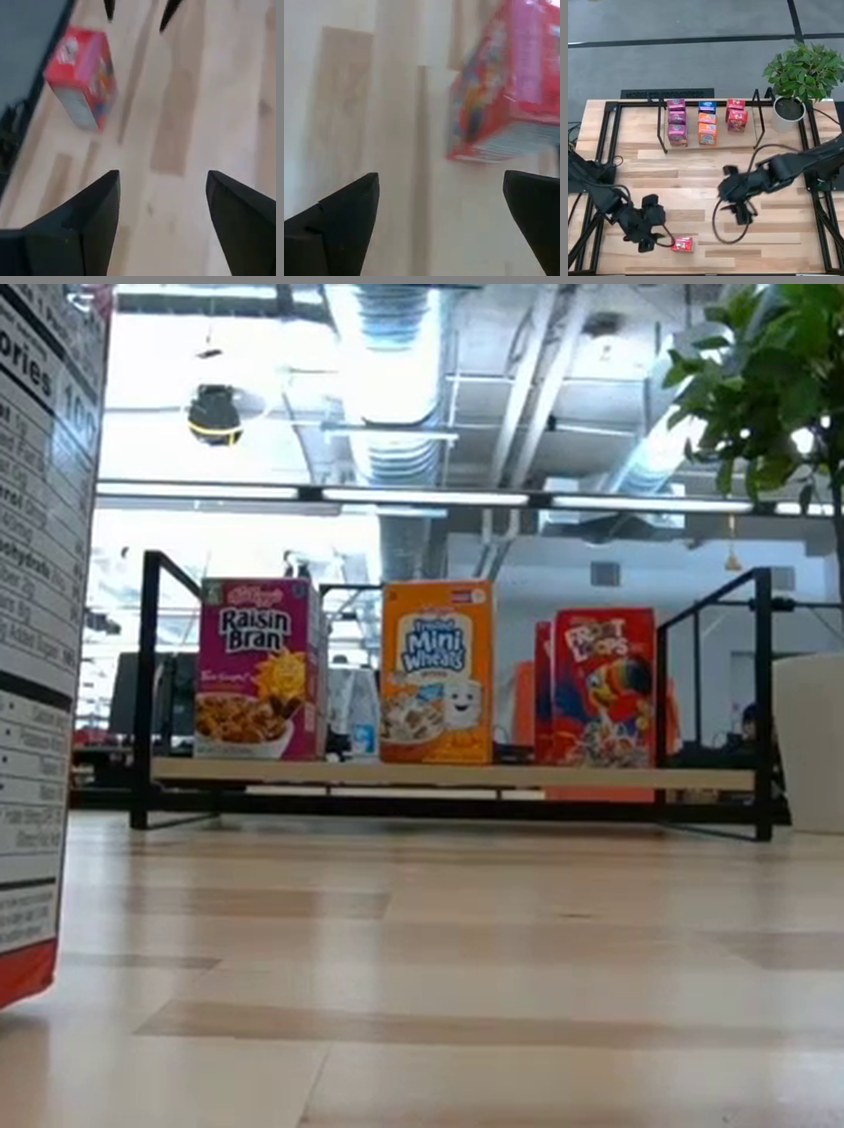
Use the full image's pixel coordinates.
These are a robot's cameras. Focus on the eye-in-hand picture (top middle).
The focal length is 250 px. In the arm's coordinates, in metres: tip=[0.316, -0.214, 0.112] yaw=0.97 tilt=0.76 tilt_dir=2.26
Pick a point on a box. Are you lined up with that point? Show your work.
Box: at (527, 77)
Spot straight below the gripper: (398, 209)
Offset right in the image ≈ 0.038 m
Offset up in the image ≈ 0.048 m
Image right, in the arm's axes = (cos(yaw), sin(yaw)) = (cos(0.97), sin(0.97)) = (0.565, 0.825)
Image up, in the arm's axes = (-sin(yaw), cos(yaw)) = (-0.825, 0.565)
Move = offset right * image right + offset up * image up = 0.038 * (0.565, 0.825) + 0.048 * (-0.825, 0.565) = (-0.018, 0.058) m
New position = tip + move = (0.316, -0.214) + (-0.018, 0.058) = (0.298, -0.156) m
Distance to move = sqrt((-0.018)^2 + 0.058^2) = 0.061 m
Lined up (within 0.02 m)? 0.061 >= 0.02, so no
